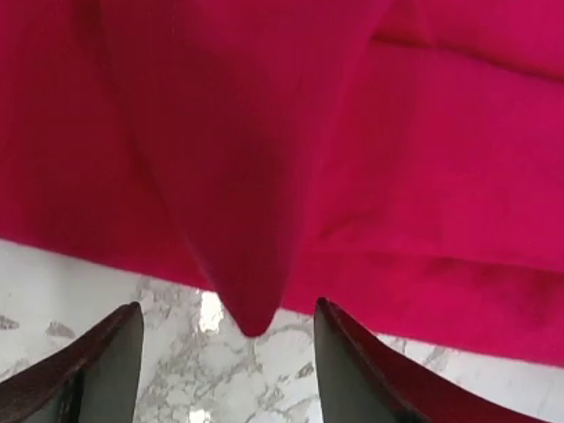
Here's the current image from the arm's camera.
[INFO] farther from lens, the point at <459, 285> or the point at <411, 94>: point at <459, 285>
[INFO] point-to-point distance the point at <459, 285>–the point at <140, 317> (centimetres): 12.4
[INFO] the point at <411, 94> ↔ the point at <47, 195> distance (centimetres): 11.3
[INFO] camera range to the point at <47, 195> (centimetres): 14.5
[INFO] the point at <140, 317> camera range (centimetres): 13.7
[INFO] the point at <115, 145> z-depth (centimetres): 14.7
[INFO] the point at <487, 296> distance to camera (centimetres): 21.3
